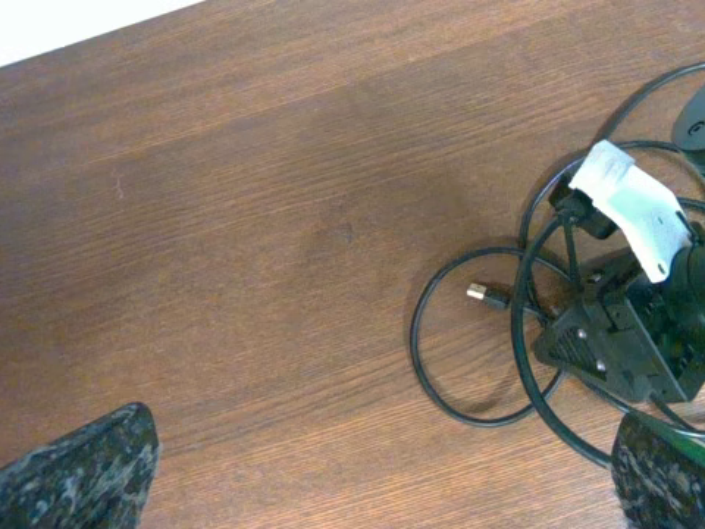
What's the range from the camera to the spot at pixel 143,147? 46.2cm
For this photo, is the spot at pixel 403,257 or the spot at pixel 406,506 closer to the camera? the spot at pixel 406,506
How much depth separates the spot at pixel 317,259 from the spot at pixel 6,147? 9.1cm
